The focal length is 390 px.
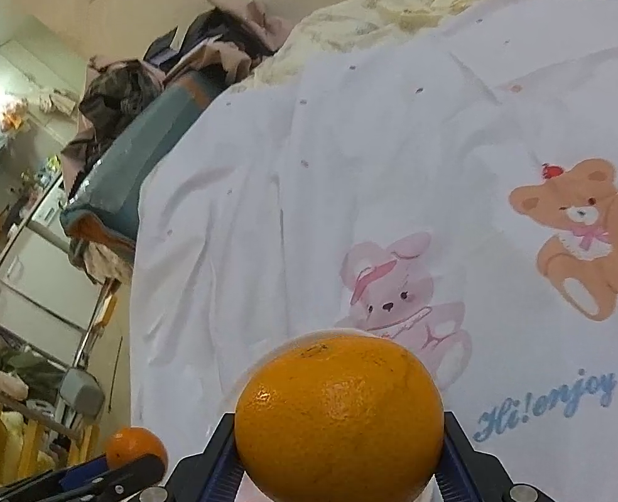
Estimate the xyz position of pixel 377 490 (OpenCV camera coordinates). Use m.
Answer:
(0.017, 0.060, 0.084)

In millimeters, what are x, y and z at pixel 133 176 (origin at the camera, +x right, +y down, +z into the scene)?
(-279, -128, 570)

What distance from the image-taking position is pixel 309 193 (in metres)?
0.421

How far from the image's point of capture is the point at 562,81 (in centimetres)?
30.9

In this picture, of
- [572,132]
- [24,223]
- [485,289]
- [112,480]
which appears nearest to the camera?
[112,480]

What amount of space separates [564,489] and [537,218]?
184 millimetres

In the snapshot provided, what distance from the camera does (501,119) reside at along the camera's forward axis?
33.2cm

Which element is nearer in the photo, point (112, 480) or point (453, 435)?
point (453, 435)

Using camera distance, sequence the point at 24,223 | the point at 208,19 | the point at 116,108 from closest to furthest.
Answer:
1. the point at 116,108
2. the point at 208,19
3. the point at 24,223

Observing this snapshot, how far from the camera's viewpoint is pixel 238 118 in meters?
0.665

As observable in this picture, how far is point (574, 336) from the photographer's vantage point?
0.590ft

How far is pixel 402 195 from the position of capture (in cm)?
35.9

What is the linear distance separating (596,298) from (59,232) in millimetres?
2885

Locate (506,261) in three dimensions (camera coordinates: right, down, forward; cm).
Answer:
(13.5, 0.3, 24.3)

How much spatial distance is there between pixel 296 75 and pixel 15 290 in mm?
2249

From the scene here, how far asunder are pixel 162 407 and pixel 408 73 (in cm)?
52.3

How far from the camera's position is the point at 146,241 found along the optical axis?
520 mm

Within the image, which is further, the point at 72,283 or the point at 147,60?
the point at 72,283

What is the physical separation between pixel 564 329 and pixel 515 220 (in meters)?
0.098

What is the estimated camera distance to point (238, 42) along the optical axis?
3.593 ft

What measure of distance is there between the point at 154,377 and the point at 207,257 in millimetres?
170

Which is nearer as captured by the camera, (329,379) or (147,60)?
(329,379)

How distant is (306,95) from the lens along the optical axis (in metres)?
0.537
